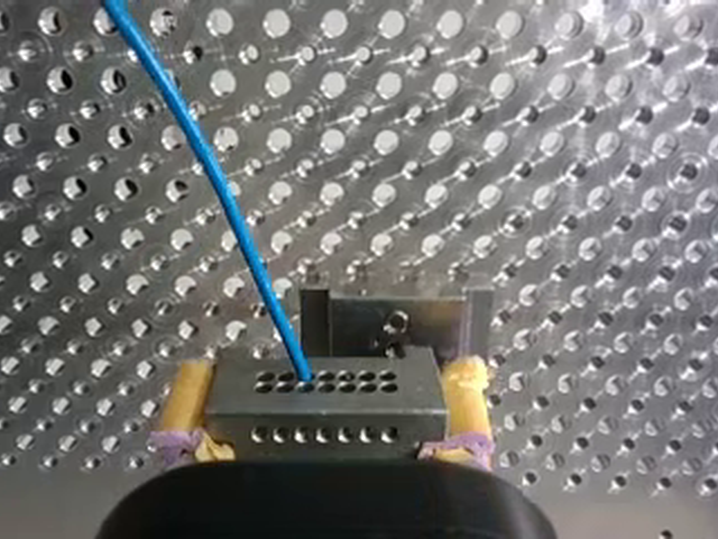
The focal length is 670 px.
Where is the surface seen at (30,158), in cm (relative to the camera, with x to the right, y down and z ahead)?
(-12.6, -4.2, 25.4)

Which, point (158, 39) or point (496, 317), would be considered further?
point (496, 317)

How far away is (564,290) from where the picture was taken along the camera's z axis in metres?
0.27

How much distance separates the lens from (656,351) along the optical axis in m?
0.28

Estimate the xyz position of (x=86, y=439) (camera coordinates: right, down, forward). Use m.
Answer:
(-0.124, 0.077, 0.301)

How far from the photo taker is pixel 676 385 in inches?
11.41

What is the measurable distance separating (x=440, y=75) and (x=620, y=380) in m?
0.15

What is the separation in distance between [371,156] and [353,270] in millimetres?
46

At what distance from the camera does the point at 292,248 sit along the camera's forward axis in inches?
10.51

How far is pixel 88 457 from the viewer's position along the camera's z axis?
304mm

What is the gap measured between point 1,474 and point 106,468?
0.05m

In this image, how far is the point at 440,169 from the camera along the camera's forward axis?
0.840ft

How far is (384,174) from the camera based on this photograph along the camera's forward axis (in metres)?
0.26

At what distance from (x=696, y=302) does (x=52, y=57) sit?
261mm

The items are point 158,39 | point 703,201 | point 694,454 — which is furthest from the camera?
point 694,454

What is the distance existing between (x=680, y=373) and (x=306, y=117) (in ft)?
0.61

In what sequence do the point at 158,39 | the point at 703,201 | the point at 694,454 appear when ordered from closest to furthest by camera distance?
1. the point at 158,39
2. the point at 703,201
3. the point at 694,454

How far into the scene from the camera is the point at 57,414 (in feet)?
0.97

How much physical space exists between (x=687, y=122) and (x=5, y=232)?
0.857ft

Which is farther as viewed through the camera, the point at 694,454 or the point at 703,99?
the point at 694,454

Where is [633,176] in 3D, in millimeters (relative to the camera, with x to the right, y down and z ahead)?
(101, -34, 258)

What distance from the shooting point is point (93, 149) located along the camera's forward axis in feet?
0.83

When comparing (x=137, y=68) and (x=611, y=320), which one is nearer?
(x=137, y=68)
